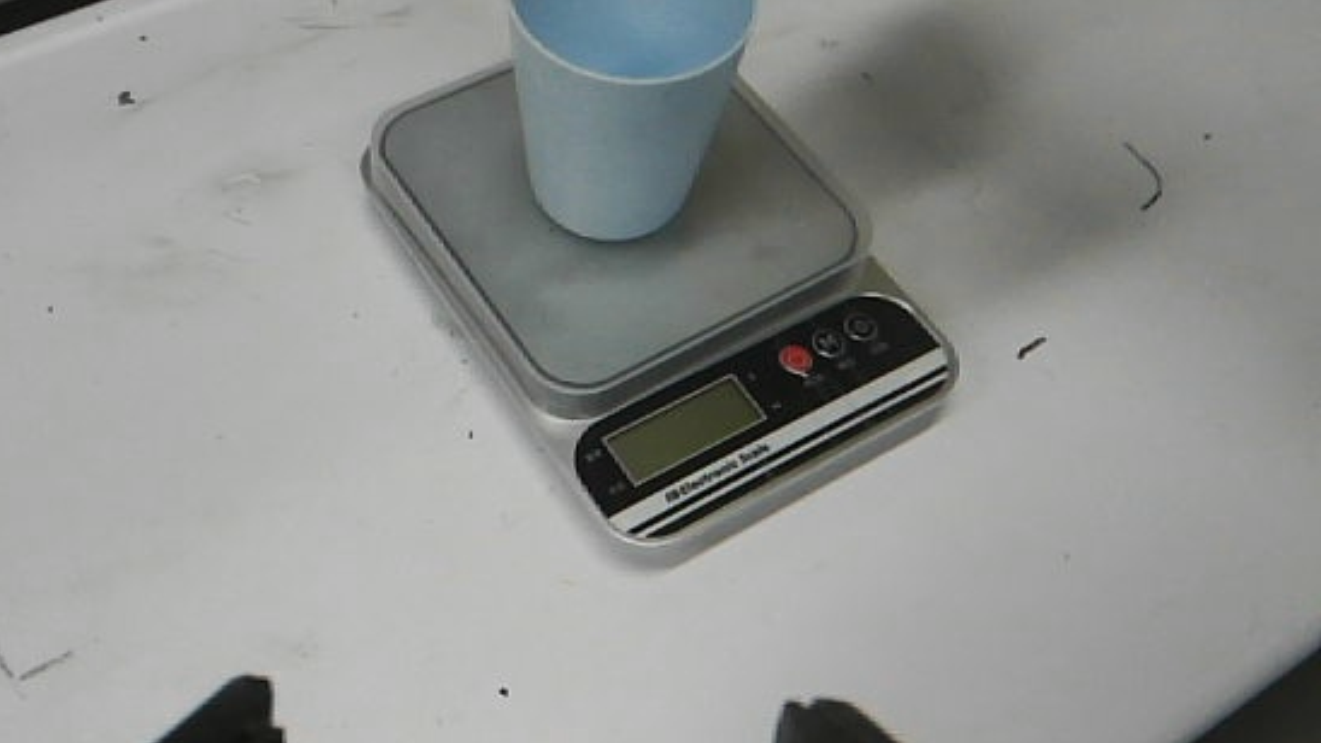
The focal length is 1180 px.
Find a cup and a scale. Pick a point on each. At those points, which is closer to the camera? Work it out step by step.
Cup: pixel (594, 119), depth ≈ 35.5 cm
Scale: pixel (707, 367), depth ≈ 41.0 cm
Comparison: 35.5 < 41.0
Closer: cup
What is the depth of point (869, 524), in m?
0.408
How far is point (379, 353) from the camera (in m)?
0.435
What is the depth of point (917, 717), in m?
0.374
